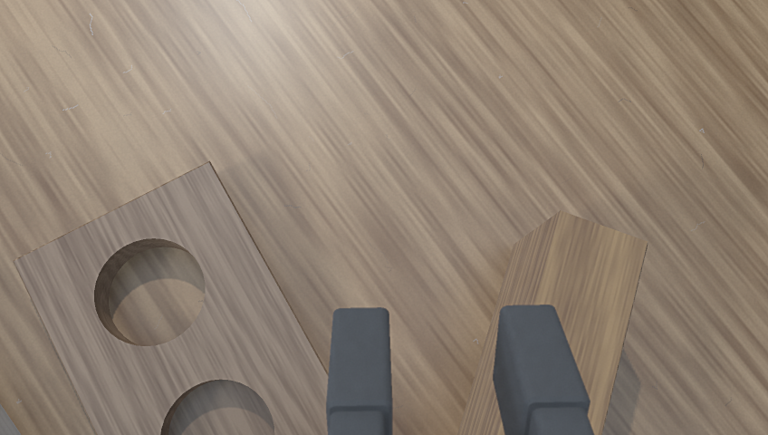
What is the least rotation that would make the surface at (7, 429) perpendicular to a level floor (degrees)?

roughly 0 deg

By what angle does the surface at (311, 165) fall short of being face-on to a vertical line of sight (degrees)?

roughly 0 deg

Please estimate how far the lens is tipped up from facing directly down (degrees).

roughly 15 deg

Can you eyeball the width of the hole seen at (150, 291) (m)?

roughly 0.033 m

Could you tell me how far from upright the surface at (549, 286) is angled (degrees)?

roughly 90 deg

